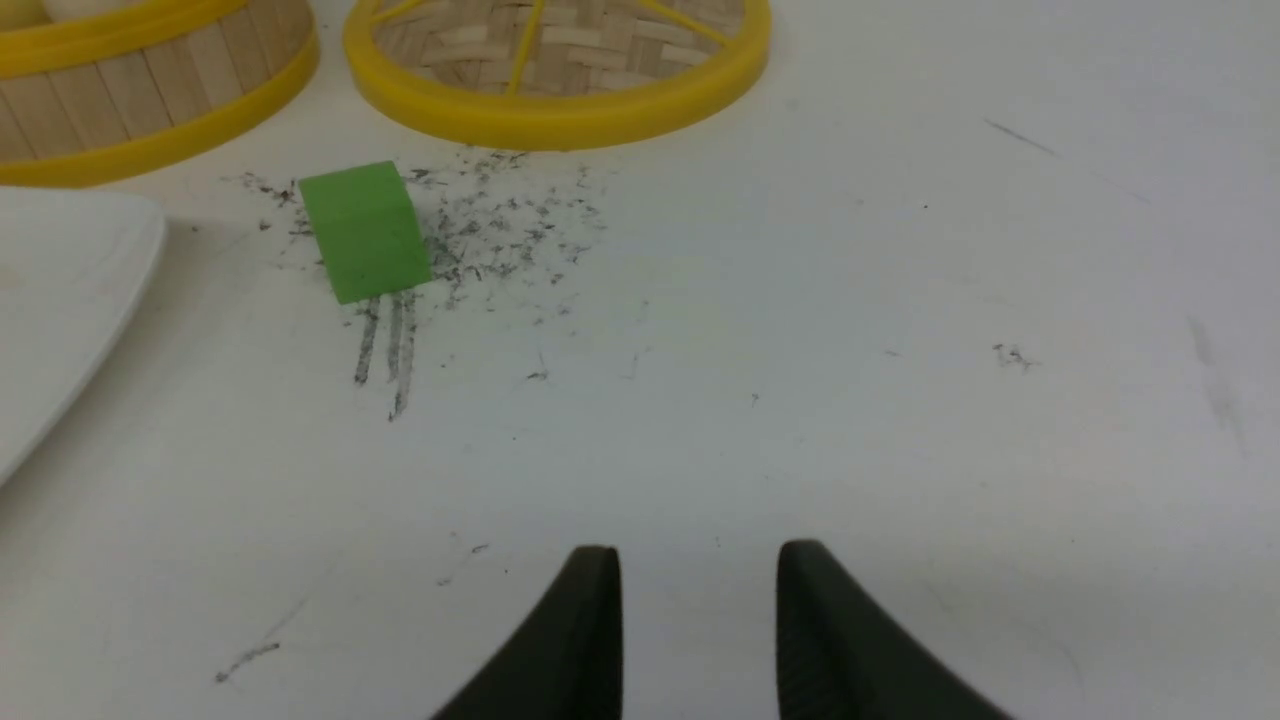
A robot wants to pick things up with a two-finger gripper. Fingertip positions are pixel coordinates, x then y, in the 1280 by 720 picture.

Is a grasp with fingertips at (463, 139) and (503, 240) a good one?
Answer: No

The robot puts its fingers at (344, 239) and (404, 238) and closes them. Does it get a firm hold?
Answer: No

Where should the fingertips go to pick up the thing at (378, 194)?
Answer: [[292, 270], [446, 233]]

